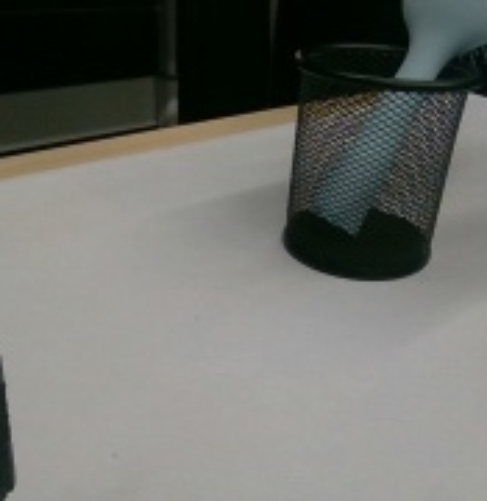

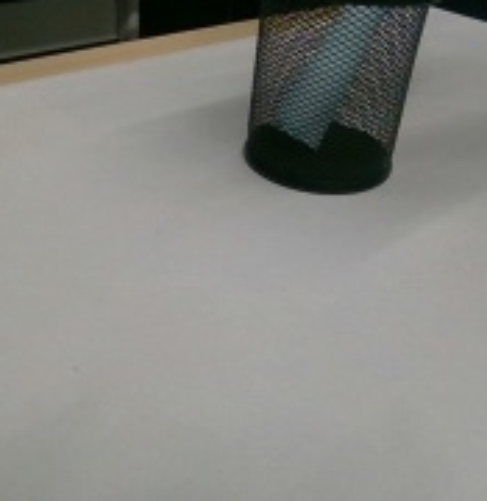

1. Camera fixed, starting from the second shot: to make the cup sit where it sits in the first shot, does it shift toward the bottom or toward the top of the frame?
toward the bottom
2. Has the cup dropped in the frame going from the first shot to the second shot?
no
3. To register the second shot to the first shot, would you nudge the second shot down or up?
down
